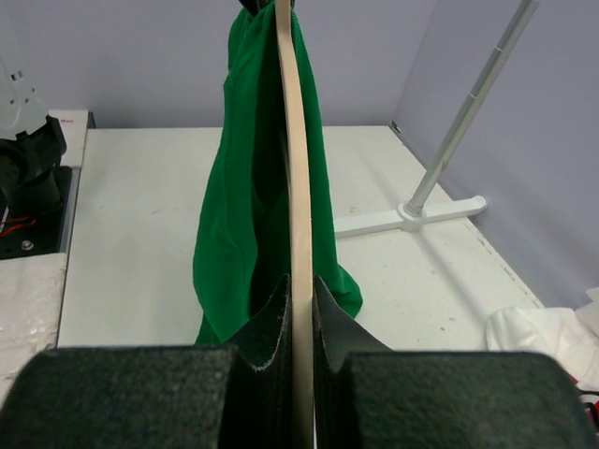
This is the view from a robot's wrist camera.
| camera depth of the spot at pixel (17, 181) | 18.0 inches |
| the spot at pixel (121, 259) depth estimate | 20.4 inches |
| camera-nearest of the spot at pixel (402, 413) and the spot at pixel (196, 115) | the spot at pixel (402, 413) |
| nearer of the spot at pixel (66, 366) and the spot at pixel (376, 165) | the spot at pixel (66, 366) |
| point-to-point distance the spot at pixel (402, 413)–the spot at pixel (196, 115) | 34.8 inches |
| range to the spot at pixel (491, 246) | 27.3 inches |
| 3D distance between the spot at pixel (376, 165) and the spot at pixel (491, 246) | 11.5 inches |
